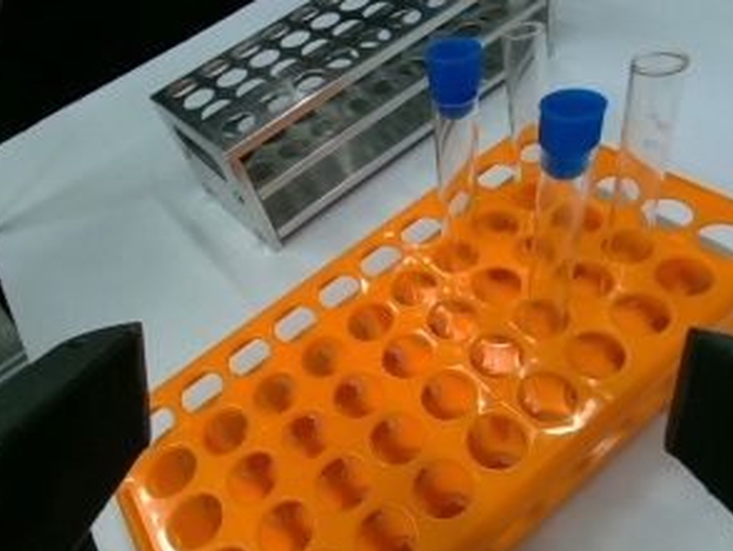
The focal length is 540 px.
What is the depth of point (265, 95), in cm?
29.2
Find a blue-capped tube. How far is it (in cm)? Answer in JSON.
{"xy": [569, 105], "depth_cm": 13.7}
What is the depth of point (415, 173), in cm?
33.4
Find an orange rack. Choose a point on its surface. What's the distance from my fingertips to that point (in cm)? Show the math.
Where the fingertips would meet: at (393, 330), depth: about 11.2 cm
Orange rack: at (390, 430), depth: about 18.4 cm
Forward = object depth - fingertip depth = 18.4 - 11.2 = 7.2 cm
Right of the fingertips: about 0.4 cm
Down from the fingertips: about 3.8 cm
Total distance = sqrt(forward^2 + right^2 + down^2) = sqrt(7.2^2 + 0.4^2 + 3.8^2) = 8.2 cm
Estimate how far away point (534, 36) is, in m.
0.184
